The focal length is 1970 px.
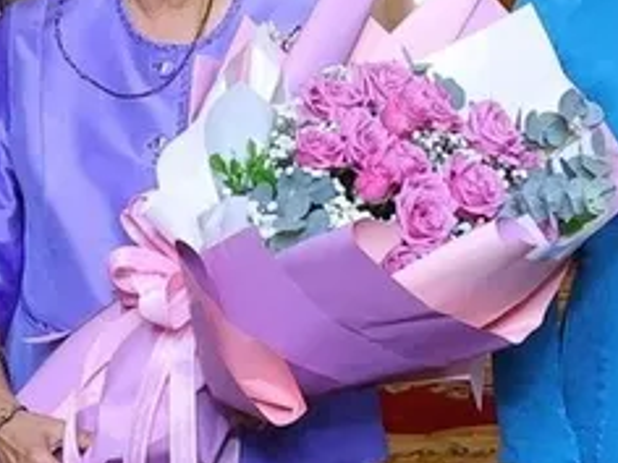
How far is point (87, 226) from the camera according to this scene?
76.0 inches

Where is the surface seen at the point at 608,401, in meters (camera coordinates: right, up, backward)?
(0.31, -0.17, -2.01)

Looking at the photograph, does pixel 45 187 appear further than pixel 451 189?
Yes

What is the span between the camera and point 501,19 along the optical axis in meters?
1.75

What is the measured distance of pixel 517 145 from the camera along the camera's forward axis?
1617 mm

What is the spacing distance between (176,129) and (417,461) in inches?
150

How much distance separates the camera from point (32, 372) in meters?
1.98

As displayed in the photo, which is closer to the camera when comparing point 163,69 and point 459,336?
point 459,336

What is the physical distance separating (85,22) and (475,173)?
57 cm

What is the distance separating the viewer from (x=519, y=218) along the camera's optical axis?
157 centimetres

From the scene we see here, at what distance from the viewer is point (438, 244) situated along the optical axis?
5.13 ft

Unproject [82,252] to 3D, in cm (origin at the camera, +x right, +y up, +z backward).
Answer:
(-22, -2, -193)

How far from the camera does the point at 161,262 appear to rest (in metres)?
1.80

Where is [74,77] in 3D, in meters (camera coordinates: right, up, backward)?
(-0.23, 0.15, -1.96)

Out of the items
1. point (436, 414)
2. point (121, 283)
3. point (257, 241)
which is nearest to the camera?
point (257, 241)

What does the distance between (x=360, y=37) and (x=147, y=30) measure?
0.30 m

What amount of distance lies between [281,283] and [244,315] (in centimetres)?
6

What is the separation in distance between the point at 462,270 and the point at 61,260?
524 millimetres

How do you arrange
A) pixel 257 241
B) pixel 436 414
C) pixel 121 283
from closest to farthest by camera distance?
pixel 257 241 → pixel 121 283 → pixel 436 414

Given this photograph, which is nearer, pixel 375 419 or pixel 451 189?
pixel 451 189

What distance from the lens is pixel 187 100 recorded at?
1.93 meters

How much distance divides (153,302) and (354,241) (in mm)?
307

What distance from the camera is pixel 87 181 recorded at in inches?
76.2
